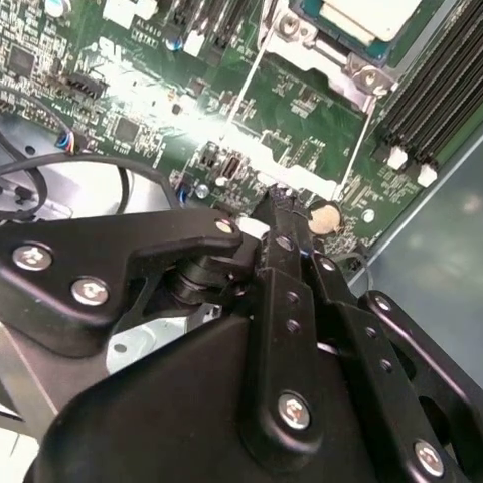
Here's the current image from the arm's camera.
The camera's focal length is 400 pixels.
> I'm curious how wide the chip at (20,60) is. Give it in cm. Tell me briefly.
The chip at (20,60) is approximately 1.2 cm in width.
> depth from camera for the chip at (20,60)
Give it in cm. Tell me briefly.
The estimated depth of the chip at (20,60) from the camera is 19.6 cm.
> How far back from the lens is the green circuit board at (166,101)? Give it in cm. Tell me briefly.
The camera sees the green circuit board at (166,101) at a depth of 20.7 cm.
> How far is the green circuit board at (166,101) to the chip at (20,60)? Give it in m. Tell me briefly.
From the green circuit board at (166,101) to the chip at (20,60) it is 0.074 m.
